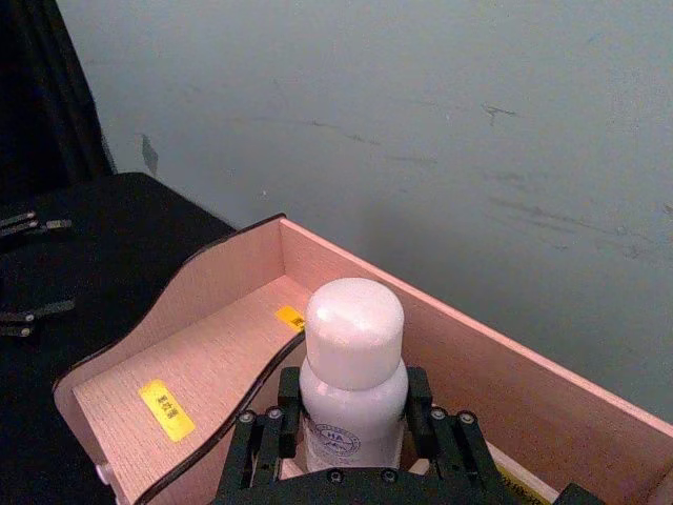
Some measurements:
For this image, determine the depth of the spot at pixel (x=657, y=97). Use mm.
203mm
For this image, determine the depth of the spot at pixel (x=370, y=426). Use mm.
142mm
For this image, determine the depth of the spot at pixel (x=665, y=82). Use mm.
199mm
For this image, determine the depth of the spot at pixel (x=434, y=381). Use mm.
264mm
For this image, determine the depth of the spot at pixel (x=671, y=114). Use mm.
202mm
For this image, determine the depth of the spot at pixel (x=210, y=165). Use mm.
579mm
